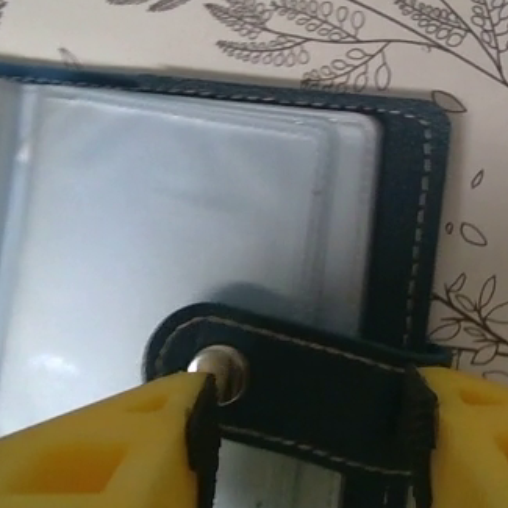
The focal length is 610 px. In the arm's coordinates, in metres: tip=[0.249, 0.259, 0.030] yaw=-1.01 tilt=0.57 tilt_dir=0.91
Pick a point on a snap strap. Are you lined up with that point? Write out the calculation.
Snap strap: at (300, 377)
Spot straight below the gripper: (316, 392)
Gap right in the picture ≈ -0.003 m
Gap up in the picture ≈ 0.003 m
Picture right, in the arm's axes = (cos(yaw), sin(yaw)) = (cos(-1.01), sin(-1.01)) = (0.532, -0.847)
Picture up, in the arm's axes = (-sin(yaw), cos(yaw)) = (0.847, 0.532)
Move = gap right · picture right + gap up · picture up = -0.003 · (0.532, -0.847) + 0.003 · (0.847, 0.532) = (0.001, 0.004) m
Target = tip + move = (0.249, 0.259) + (0.001, 0.004) = (0.250, 0.263) m
Length of the move = √(0.001² + 0.004²) = 0.004 m
Lined up (within 0.02 m)? 0.004 < 0.02, so yes
